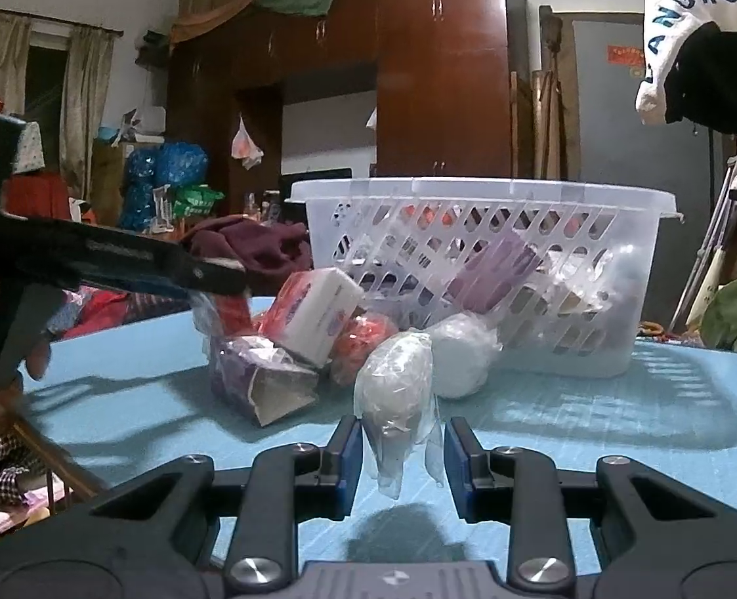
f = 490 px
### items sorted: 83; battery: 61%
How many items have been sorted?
83 items

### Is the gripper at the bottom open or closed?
Partly open

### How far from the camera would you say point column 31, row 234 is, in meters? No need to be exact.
0.20m

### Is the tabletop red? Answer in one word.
No

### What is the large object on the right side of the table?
It is a translucent white plastic basket with holes in its sides.

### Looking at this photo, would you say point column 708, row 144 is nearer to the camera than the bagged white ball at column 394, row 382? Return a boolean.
False

